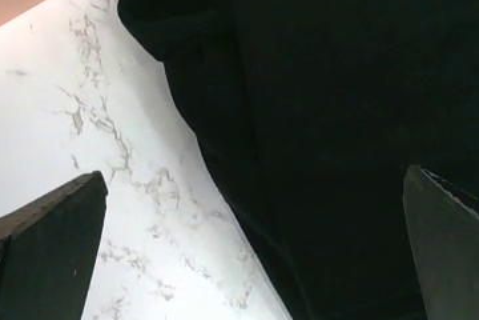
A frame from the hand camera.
How far must the fingertips go to be at the black cloth at 473,30?
(a) 0.132 m
(b) 0.033 m
(c) 0.066 m
=> a
